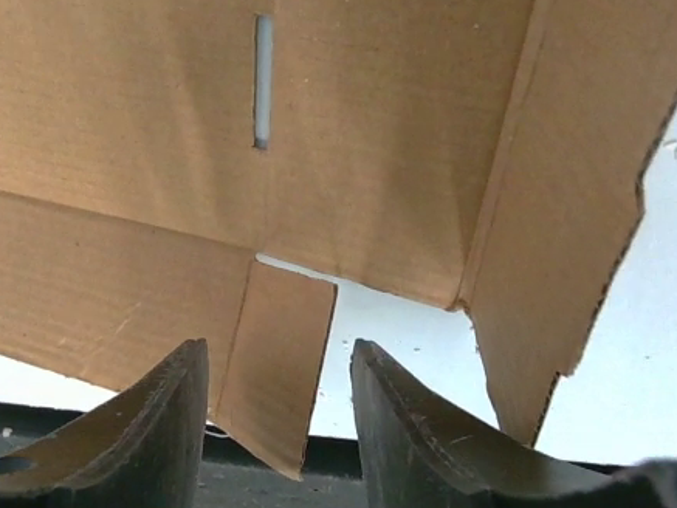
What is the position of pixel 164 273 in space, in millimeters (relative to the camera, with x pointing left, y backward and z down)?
(50, -166, 5)

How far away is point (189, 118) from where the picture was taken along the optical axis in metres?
0.144

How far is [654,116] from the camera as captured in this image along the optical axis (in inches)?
2.78

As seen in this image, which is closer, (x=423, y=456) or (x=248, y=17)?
(x=423, y=456)

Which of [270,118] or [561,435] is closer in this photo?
[270,118]

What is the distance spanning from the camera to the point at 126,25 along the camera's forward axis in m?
0.136

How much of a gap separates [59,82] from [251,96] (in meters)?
0.053

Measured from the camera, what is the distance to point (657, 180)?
4.94 inches

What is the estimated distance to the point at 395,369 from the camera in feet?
0.401

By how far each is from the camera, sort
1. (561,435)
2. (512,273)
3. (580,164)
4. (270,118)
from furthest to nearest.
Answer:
(561,435), (270,118), (512,273), (580,164)

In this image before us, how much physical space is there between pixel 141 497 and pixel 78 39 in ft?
0.360

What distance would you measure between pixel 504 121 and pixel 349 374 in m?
0.086

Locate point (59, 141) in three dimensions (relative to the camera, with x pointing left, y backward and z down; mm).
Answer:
(77, -159, -31)

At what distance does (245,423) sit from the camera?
15.0 cm

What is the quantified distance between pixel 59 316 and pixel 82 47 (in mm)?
78

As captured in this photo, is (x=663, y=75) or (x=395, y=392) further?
(x=395, y=392)

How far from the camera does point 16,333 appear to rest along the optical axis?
0.173 metres

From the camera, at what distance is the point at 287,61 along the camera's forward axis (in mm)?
131

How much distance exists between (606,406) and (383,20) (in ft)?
0.359

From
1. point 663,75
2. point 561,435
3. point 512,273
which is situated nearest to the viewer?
point 663,75

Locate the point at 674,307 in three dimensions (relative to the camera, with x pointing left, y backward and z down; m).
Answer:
(-0.073, -0.139, 0.012)

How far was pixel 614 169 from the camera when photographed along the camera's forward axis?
79 mm

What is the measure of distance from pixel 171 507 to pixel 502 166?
0.094 metres
